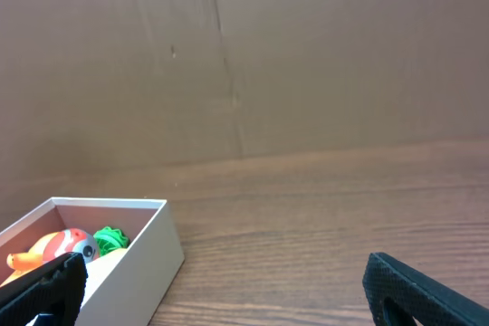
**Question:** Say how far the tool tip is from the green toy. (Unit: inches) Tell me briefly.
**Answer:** The green toy is 12.5 inches away.

